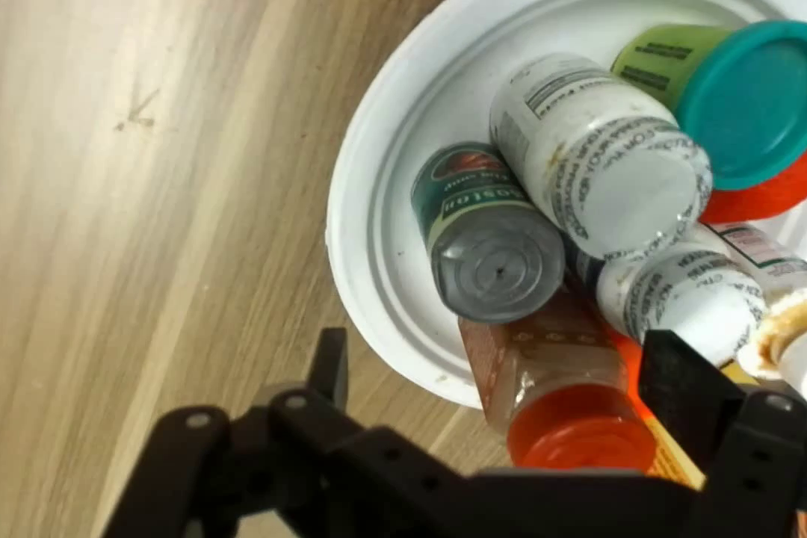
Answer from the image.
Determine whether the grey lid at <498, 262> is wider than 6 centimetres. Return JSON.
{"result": false}
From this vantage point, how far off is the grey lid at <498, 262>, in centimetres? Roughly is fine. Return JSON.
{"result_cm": 17}
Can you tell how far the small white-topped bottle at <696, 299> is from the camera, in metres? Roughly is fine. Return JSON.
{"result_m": 0.17}
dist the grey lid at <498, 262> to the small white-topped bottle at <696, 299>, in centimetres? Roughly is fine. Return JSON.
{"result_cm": 6}
